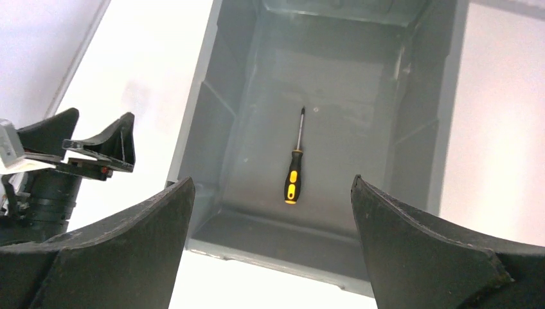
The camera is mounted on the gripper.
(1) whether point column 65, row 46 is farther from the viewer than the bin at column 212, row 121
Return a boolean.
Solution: True
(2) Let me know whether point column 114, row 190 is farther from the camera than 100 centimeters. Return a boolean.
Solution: False
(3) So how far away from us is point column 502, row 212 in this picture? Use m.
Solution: 0.415
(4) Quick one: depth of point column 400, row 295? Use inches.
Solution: 3.6
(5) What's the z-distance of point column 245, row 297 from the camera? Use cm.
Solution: 43.8
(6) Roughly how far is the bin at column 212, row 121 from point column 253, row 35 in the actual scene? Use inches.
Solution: 8.0
